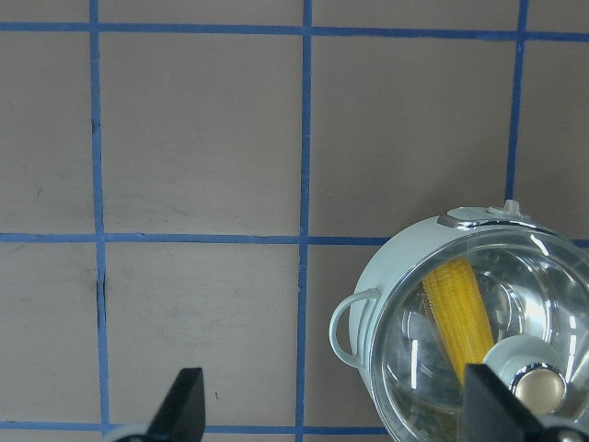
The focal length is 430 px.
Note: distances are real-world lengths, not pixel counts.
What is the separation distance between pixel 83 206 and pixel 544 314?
20.71 inches

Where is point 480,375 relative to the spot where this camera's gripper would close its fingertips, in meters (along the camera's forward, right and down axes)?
(-0.026, 0.046, -0.009)

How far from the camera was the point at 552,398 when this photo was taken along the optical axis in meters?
0.327

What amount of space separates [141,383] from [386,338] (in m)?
0.317

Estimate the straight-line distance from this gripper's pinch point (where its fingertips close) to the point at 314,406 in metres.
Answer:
0.401

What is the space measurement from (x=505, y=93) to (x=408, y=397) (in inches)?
13.83

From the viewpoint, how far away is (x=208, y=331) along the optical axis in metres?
0.512

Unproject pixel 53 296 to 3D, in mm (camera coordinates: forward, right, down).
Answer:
(507, -292, 92)

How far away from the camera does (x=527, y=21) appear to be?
18.82 inches

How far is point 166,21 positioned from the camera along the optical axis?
47.5 cm

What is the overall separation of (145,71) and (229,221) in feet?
0.636

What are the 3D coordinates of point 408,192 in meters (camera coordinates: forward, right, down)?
(0.497, 0.128, -0.032)

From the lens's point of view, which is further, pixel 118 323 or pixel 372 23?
pixel 118 323

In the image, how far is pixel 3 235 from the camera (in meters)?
0.499

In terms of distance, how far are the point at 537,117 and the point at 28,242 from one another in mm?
610

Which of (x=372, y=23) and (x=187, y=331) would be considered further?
(x=187, y=331)

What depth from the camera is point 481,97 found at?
48.6 cm

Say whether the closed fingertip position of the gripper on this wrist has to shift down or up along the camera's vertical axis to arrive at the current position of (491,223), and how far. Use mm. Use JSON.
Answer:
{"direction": "up", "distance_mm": 56}

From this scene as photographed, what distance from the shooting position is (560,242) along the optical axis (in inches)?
14.78

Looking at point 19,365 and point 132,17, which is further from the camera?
point 19,365

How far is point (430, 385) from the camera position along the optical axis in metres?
0.450

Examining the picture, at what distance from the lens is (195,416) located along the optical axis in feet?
0.440

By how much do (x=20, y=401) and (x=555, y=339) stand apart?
62.2 cm

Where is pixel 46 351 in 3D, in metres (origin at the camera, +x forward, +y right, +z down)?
(0.514, -0.305, 0.159)

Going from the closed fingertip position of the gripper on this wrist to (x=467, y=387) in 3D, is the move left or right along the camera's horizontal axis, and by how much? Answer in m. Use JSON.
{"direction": "right", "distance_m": 0.044}
